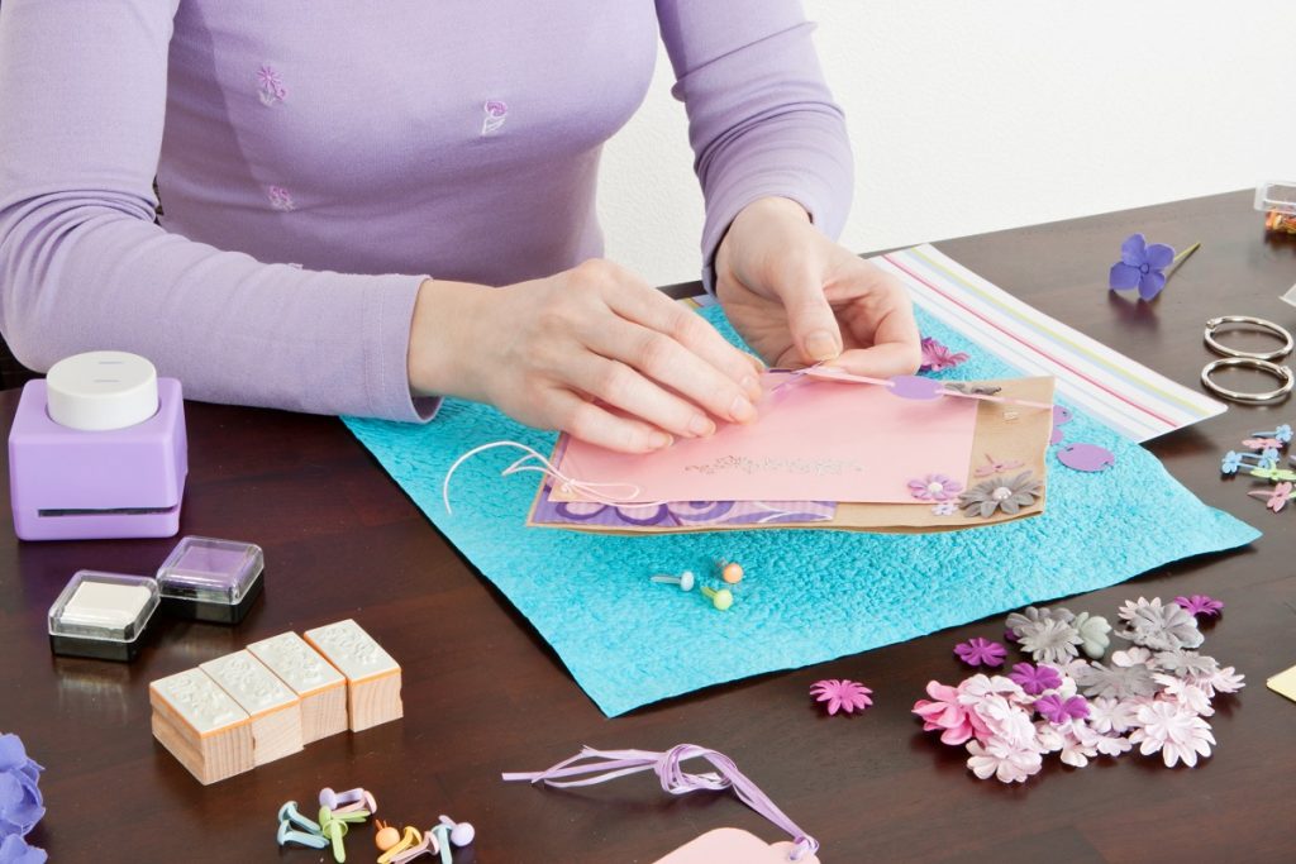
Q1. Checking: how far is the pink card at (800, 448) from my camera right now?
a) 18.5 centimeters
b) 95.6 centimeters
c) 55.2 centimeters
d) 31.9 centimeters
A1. b) 95.6 centimeters

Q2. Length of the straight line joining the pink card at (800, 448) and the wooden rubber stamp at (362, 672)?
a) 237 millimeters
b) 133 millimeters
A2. a) 237 millimeters

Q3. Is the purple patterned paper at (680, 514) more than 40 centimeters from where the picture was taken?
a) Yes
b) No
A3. a) Yes

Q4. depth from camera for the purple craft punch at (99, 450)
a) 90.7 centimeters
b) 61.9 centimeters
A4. a) 90.7 centimeters

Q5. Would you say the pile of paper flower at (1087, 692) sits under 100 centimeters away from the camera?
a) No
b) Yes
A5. b) Yes

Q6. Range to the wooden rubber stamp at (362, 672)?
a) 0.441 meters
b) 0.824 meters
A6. b) 0.824 meters

